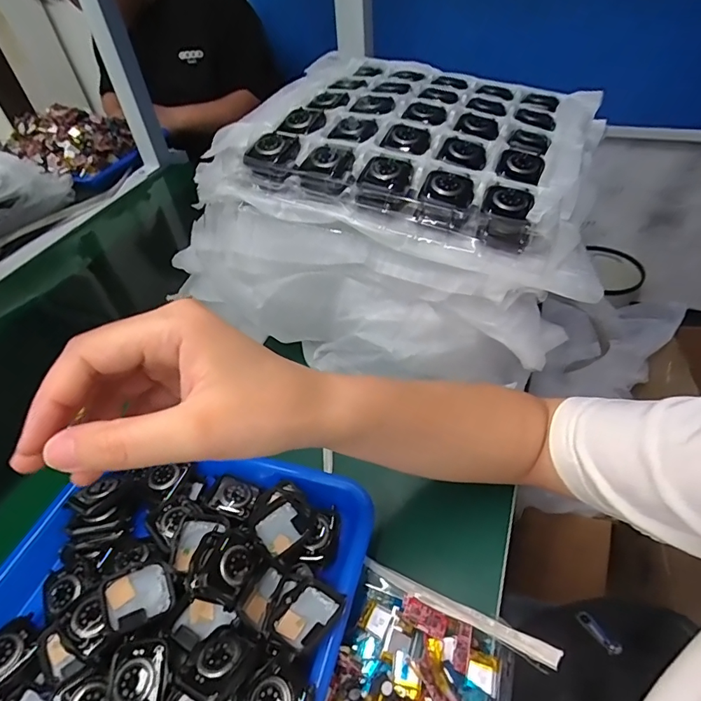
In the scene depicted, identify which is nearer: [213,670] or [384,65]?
[213,670]

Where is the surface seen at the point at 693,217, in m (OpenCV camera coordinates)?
(0.728, -0.283, 0.956)

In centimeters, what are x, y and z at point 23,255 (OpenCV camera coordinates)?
(-50.5, -14.7, 69.4)

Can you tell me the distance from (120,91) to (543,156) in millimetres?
731

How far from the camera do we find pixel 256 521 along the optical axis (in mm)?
325

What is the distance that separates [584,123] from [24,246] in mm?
771

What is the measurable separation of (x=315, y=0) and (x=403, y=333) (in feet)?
1.708

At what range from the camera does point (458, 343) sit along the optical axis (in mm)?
374

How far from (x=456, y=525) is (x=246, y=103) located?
0.904 meters

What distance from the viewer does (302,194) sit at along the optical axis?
1.164 feet

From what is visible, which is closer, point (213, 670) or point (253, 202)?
point (213, 670)

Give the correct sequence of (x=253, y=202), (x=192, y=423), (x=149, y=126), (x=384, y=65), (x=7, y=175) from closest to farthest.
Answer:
(x=192, y=423), (x=253, y=202), (x=384, y=65), (x=7, y=175), (x=149, y=126)

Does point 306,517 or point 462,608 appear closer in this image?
point 462,608

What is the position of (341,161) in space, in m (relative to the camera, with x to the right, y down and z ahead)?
(-0.007, -0.148, 0.352)

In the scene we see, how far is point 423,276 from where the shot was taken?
1.144ft

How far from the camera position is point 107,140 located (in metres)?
0.799

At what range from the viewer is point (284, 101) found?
43.1cm

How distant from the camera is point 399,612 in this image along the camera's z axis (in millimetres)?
304

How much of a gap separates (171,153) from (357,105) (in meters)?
0.553

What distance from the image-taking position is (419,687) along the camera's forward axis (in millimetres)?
272

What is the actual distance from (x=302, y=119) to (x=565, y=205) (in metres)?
0.231

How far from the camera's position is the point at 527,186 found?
335 millimetres

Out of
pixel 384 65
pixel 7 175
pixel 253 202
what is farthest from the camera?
pixel 7 175
